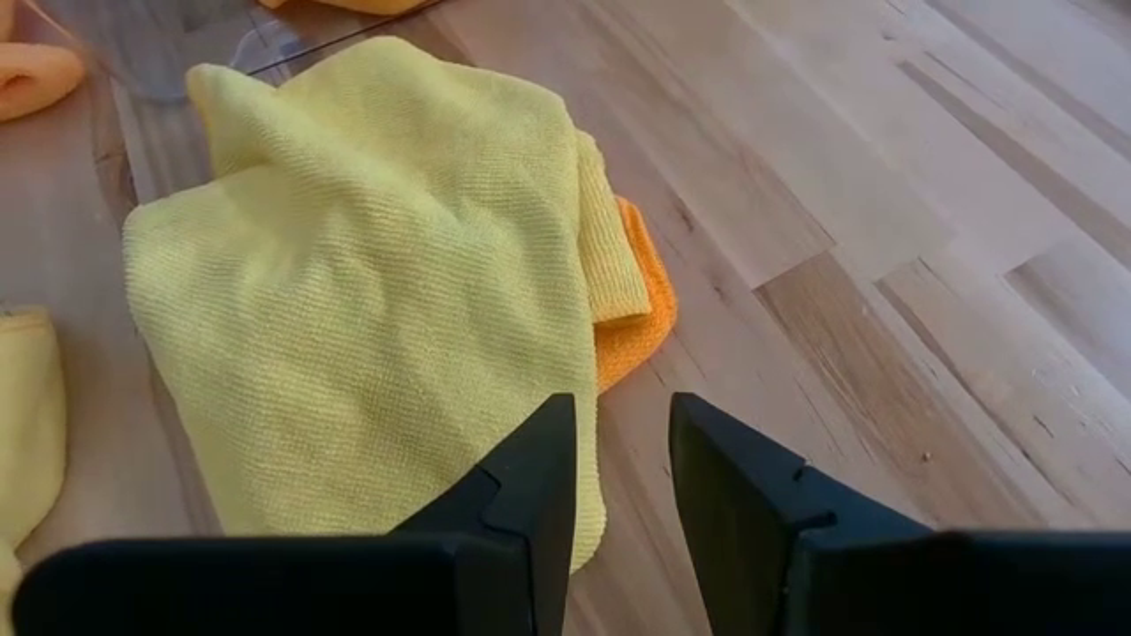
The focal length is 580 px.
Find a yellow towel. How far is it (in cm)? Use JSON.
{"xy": [354, 281], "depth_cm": 18.0}
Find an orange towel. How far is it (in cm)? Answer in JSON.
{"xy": [645, 324], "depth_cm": 20.7}
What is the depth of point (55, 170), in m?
0.283
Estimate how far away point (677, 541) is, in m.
0.195
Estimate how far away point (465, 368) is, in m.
0.177
